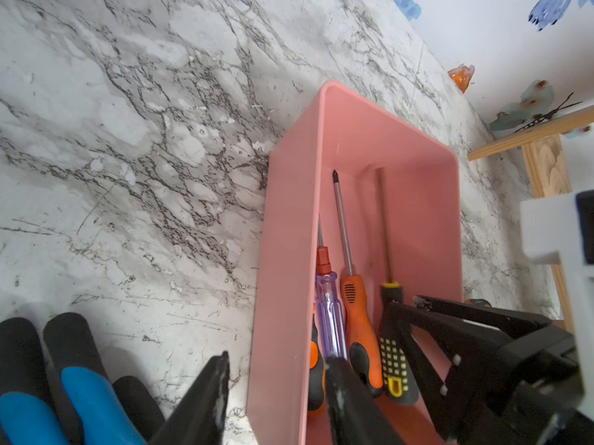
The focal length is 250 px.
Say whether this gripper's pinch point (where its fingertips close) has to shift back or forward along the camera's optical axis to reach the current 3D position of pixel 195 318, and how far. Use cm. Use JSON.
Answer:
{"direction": "forward", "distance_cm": 8.0}

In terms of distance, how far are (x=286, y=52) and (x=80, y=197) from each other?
0.706ft

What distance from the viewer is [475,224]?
42.8 centimetres

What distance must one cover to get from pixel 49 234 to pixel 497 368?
0.245 metres

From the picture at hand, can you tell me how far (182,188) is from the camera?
0.586ft

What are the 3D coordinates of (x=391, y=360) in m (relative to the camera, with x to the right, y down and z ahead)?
(0.069, 0.096, 0.190)

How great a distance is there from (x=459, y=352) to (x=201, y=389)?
0.136 meters

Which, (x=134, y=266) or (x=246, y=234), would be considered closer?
(x=134, y=266)

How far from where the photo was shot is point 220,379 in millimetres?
83

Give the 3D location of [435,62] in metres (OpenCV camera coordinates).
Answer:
(0.214, -0.235, 0.414)

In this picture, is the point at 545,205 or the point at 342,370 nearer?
the point at 342,370

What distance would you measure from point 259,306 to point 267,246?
4.3 centimetres

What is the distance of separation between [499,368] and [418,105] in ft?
1.116

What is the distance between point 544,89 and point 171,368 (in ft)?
2.056

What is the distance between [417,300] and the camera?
0.651 feet

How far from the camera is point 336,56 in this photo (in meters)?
0.288

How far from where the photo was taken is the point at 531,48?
39.8cm

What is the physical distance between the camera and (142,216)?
0.162m

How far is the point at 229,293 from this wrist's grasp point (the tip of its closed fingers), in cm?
10.6

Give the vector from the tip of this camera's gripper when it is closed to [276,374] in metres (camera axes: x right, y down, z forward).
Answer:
(-0.005, 0.032, 0.052)

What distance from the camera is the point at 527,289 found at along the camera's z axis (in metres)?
0.515

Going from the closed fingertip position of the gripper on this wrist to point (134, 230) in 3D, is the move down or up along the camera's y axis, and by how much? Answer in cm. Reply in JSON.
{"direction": "up", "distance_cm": 4.7}

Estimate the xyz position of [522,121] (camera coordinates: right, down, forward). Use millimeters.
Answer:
(403, -171, 489)

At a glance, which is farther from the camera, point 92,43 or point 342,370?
point 92,43

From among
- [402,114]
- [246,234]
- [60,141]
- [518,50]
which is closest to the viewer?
[60,141]

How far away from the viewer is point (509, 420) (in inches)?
4.48

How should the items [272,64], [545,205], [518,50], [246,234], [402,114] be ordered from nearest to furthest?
[545,205] → [246,234] → [272,64] → [402,114] → [518,50]
